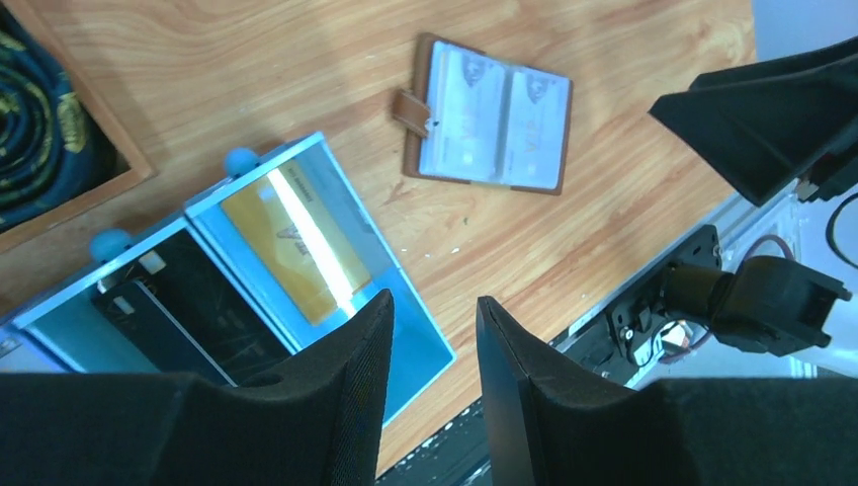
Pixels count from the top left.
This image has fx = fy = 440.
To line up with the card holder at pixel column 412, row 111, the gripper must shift left.
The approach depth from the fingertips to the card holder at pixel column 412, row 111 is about 19.0 centimeters.
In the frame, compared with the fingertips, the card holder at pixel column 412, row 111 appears higher.
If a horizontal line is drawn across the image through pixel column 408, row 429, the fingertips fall above it.
